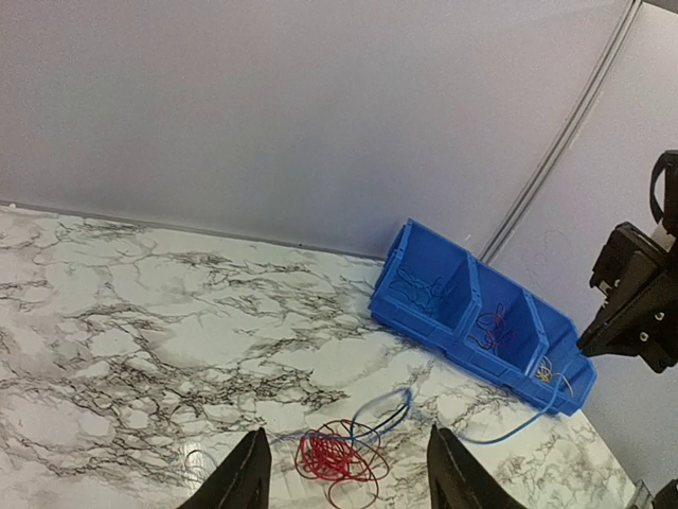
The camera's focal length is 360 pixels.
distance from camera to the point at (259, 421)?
Roughly 350 mm

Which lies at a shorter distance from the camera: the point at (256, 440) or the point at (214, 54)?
The point at (256, 440)

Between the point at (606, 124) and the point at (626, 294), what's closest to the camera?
The point at (626, 294)

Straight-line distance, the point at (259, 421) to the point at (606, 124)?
Roughly 968 mm

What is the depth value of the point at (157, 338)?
Roughly 371 mm

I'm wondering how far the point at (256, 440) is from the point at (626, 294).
Roughly 214 mm

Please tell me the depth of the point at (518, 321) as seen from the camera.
Roughly 653 mm

